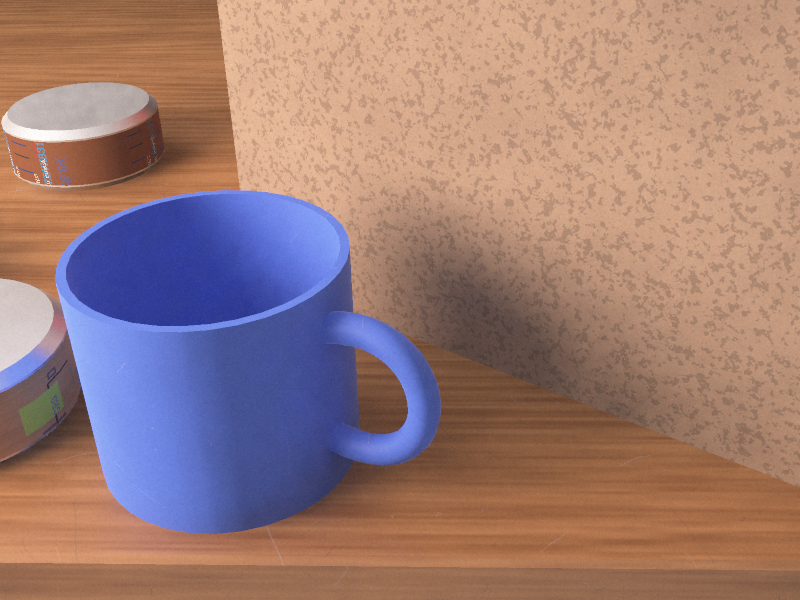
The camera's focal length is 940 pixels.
the can located at <83, 136> camera depth:
498 millimetres
the mug located at <233, 384> camera depth:
268 millimetres
the surface at <560, 278> depth estimate:
329 millimetres
distance from camera to the surface at <735, 22>:
256 millimetres
camera depth of the surface at <248, 118>:
389 millimetres
the surface at <511, 186> depth estimate:
324 millimetres
the surface at <91, 89> observed depth:
552 millimetres
